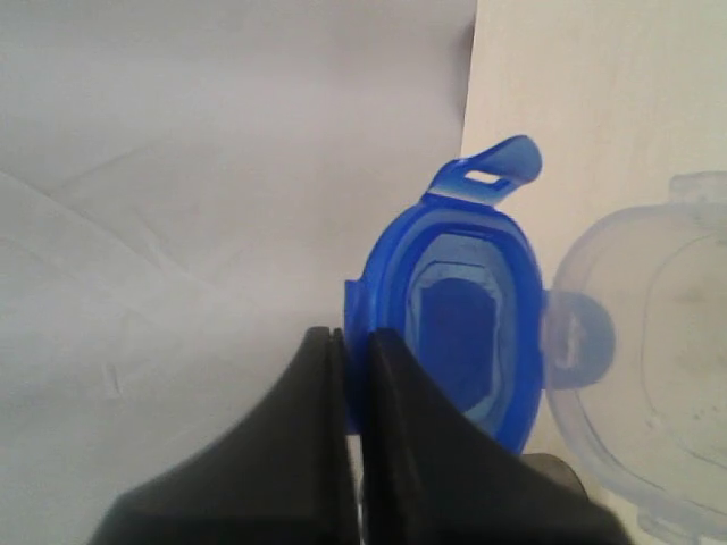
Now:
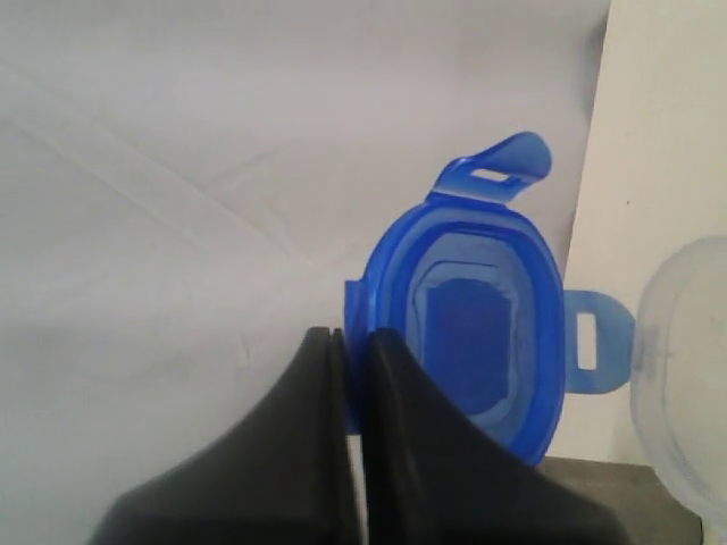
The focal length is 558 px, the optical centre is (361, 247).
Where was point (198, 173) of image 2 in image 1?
[44, 177]
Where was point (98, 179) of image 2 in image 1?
out of view
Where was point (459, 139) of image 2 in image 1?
[340, 139]
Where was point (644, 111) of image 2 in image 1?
[513, 111]
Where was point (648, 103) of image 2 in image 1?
[515, 104]
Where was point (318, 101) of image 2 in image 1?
[187, 97]
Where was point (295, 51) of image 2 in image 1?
[158, 41]
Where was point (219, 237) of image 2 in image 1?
[75, 251]
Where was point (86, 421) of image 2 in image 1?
out of view
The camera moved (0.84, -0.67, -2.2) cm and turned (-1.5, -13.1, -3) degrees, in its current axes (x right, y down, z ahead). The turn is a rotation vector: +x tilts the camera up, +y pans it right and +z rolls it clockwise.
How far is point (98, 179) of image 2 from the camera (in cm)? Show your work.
In image 1: out of view, so can't triangulate
Depth by eye ≈ 36.9 cm
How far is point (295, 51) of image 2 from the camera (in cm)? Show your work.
In image 1: (158, 41)
Lens distortion: small
Corrected for the turn = (158, 41) rotated by (1.5, 13.1, 3) degrees = (303, 29)
Disparity in y = 29 − 51 = -22 px
Pixels from centre = 29 − 247 = -218 px
Depth = (focal length × move down − pixels from centre × move ahead) / disparity = (558 × (-0.67) − (-218) × (-2.2)) / (-22) = (-373.86 − 479.6) / (-22) = -853.46 / (-22) = 38.8 cm
